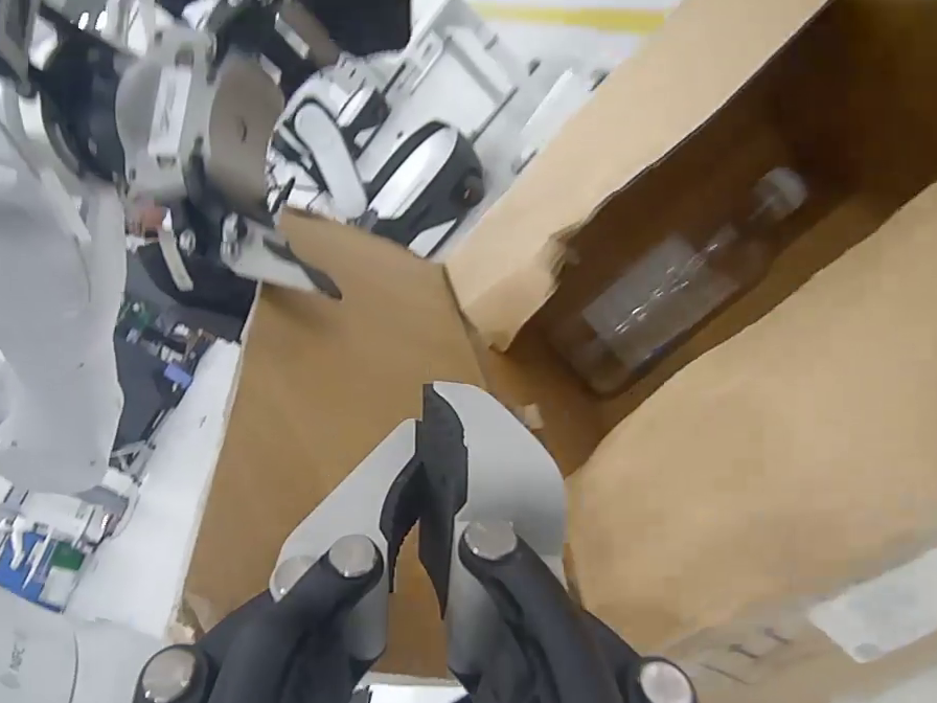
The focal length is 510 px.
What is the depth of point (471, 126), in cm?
266.5
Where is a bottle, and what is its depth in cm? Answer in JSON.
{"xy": [677, 287], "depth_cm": 34.7}
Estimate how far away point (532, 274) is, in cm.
27.6
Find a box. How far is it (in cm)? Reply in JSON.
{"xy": [904, 409], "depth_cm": 12.4}
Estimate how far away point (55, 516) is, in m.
4.658
